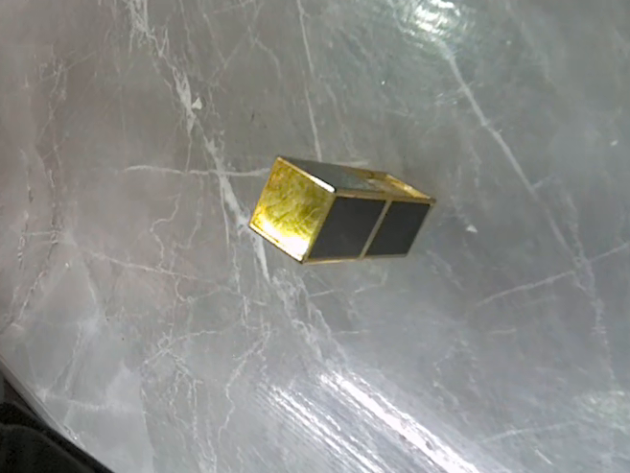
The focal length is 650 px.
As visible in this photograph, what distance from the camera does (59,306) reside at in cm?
36.3

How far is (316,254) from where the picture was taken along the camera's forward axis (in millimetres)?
198

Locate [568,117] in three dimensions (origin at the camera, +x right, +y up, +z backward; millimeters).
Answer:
(76, 34, -233)

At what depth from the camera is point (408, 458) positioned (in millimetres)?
257

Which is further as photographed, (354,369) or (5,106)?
(5,106)

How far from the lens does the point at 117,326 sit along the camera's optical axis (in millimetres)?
338

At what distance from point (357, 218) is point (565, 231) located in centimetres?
7.1

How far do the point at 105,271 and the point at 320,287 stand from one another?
13.4 cm

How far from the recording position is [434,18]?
255 millimetres

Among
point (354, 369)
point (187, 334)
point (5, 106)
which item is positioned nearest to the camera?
point (354, 369)

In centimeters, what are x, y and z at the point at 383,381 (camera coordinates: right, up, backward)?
(2.4, -5.4, -26.2)

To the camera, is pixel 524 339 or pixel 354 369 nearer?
pixel 524 339

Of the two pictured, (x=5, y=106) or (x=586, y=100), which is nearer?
(x=586, y=100)

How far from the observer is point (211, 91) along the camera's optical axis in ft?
1.002

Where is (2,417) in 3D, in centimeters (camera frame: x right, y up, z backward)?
(-7.5, -4.1, -14.1)

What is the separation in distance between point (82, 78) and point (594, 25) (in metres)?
0.246

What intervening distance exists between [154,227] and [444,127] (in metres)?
0.148

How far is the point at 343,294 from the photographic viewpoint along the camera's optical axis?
0.271 metres

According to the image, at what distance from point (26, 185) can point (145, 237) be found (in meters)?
0.109

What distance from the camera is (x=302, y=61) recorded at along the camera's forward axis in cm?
28.2

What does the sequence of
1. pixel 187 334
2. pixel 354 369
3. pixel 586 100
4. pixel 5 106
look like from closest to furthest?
pixel 586 100, pixel 354 369, pixel 187 334, pixel 5 106

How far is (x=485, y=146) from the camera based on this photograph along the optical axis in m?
0.245

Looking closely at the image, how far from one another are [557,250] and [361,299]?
0.070m
